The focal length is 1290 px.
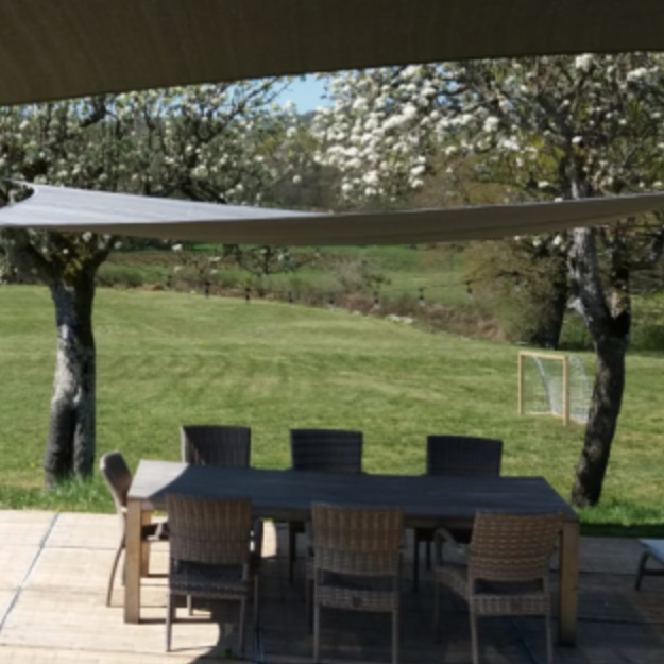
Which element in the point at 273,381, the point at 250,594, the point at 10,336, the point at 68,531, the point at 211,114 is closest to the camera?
the point at 250,594

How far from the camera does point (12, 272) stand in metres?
12.2

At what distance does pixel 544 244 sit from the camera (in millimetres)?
14154

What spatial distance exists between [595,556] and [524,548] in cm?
220

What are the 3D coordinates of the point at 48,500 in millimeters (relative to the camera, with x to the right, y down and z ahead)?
(-1971, 1177, 8906)

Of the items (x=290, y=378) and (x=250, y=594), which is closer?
(x=250, y=594)

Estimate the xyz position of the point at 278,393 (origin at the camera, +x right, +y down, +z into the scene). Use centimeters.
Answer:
(-105, 120, 2537)

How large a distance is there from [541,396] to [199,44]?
20393 millimetres

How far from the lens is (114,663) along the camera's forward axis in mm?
5968

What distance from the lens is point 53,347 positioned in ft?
110

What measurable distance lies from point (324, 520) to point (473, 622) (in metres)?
0.82

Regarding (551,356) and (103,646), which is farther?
(551,356)

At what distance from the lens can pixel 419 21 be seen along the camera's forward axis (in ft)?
10.8

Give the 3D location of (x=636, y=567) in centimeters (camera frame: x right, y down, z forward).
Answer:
(179, 139, 789)

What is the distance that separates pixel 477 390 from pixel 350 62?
72.1 feet

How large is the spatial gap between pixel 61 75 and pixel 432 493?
3898 mm

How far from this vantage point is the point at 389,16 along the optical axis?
325cm

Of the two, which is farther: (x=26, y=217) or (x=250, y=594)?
(x=250, y=594)

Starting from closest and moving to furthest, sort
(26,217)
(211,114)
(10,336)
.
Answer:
(26,217) → (211,114) → (10,336)

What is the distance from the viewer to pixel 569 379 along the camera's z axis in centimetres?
2281

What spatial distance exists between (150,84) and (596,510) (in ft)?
21.6

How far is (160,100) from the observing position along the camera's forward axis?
480 inches

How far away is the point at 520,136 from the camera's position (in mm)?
9928
